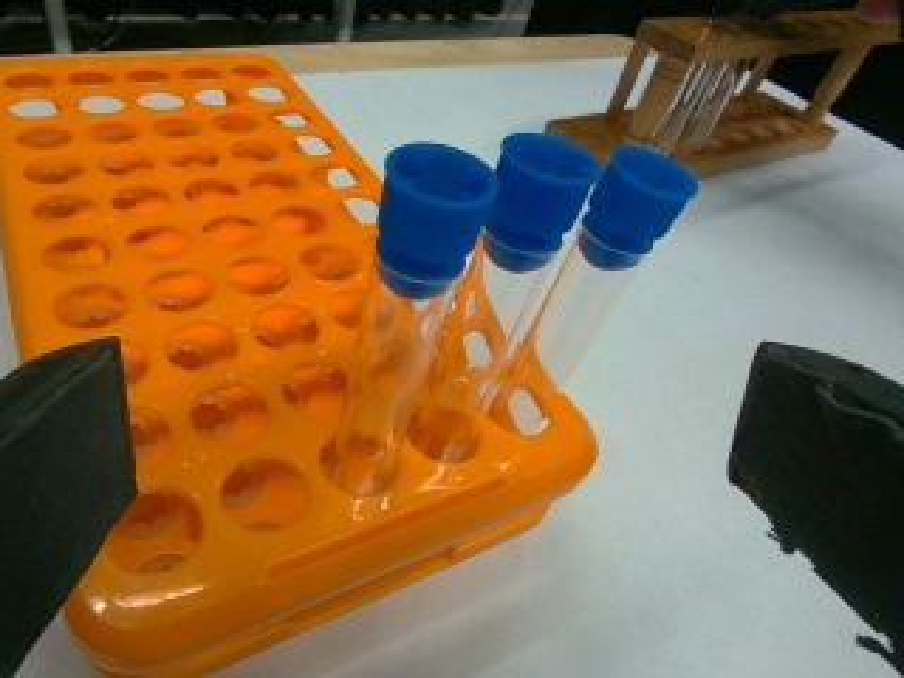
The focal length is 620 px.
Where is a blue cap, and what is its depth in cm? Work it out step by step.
Location: (442, 185)
Opposite edges: (421, 296), (446, 149)
Size in pixels = √((446 − 421)² + (296 − 149)²) = 149 px
Actual size ≈ 2.2 cm
Depth = focal length × actual size / size in pixels = 620 × 2.2 / 149 = 9.2 cm
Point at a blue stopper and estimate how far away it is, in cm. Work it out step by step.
Location: (645, 190)
Opposite edges: (602, 268), (664, 156)
Size in pixels = √((664 − 602)² + (268 − 156)²) = 128 px
Actual size ≈ 2.3 cm
Depth = focal length × actual size / size in pixels = 620 × 2.3 / 128 = 11.1 cm
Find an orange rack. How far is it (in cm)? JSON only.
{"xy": [187, 190], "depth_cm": 20.4}
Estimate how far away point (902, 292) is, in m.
0.326
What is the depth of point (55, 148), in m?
0.207
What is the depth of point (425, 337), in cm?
10.5
